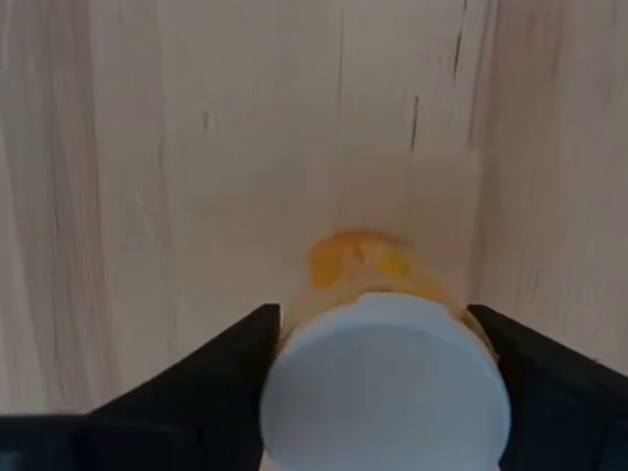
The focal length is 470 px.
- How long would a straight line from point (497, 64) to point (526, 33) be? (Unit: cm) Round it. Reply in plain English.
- The vector from point (497, 64) to point (526, 33) has a length of 1 centimetre.
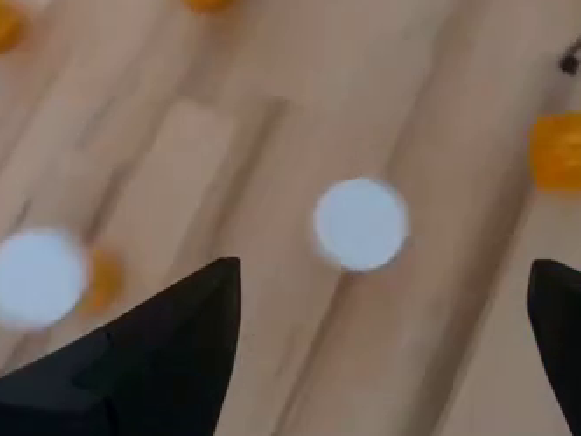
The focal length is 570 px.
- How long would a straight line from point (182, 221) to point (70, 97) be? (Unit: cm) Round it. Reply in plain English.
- The vector from point (182, 221) to point (70, 97) has a length of 10 centimetres.
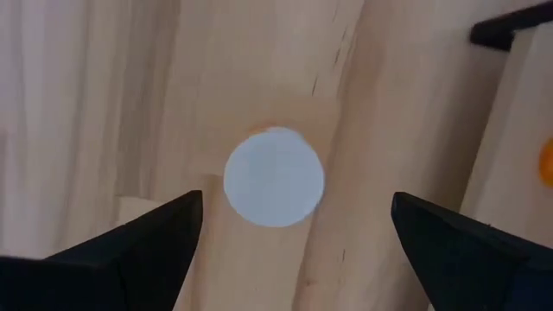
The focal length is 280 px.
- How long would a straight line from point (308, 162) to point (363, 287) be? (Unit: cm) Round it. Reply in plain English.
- The vector from point (308, 162) to point (363, 287) has a length of 16 centimetres.
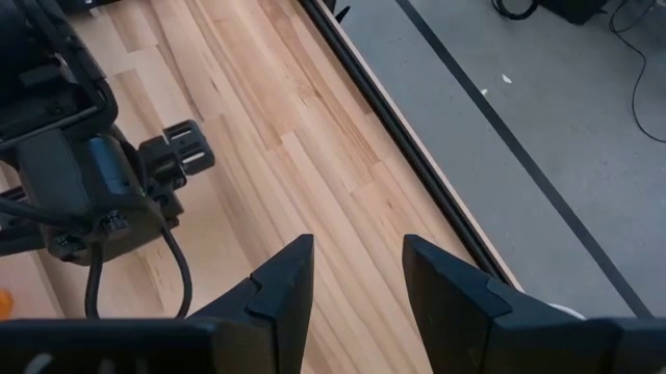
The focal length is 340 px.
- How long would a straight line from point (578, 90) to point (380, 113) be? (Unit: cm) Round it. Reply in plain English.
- The vector from point (578, 90) to point (380, 113) has a length of 183 centimetres.
